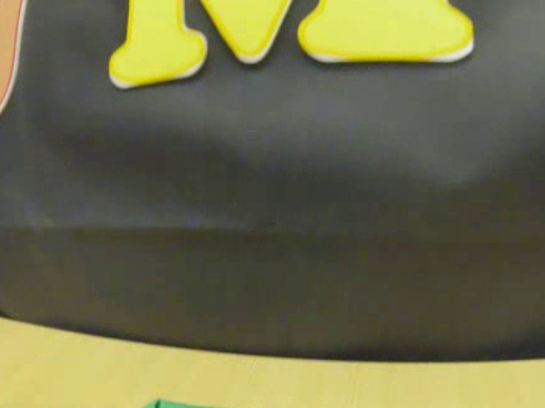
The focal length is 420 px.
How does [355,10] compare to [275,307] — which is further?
[275,307]

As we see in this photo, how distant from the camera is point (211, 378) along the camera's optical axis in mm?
405

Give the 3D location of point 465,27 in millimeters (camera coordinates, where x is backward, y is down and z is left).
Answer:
(-286, -179, -154)

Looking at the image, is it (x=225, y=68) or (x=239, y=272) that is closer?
(x=225, y=68)

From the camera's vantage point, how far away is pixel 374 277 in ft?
1.24

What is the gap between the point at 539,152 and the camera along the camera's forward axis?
11.56 inches

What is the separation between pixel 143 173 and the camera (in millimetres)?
401

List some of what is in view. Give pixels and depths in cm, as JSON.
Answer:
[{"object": "table", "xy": [478, 403], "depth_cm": 31.3}]

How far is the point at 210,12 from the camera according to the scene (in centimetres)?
34.5

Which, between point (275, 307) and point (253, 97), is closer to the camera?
point (253, 97)

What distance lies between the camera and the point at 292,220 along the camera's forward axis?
37.5 centimetres

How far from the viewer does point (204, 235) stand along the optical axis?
0.40 meters

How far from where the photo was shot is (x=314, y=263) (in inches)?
15.20

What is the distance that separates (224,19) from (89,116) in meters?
0.18

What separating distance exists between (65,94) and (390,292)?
43.4cm

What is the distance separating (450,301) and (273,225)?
0.20 metres

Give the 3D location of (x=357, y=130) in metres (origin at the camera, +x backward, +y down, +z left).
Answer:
(-0.336, -0.072, -0.070)

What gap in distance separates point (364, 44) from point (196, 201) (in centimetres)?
22.6
